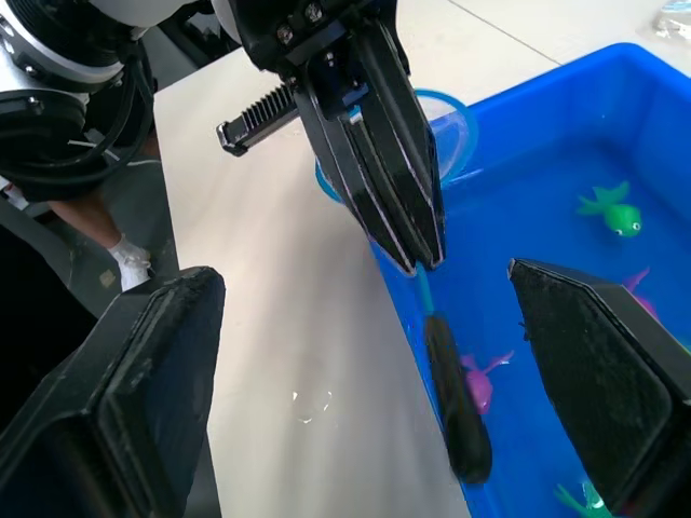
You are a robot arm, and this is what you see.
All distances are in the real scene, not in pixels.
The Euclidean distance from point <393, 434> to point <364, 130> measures 18.0 cm.
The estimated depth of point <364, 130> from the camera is 13.1 cm.
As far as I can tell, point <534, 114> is 26.4 cm from the camera.
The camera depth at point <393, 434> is 24.1 cm.
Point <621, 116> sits 27.2 cm from the camera.
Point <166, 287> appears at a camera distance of 7.7 cm.
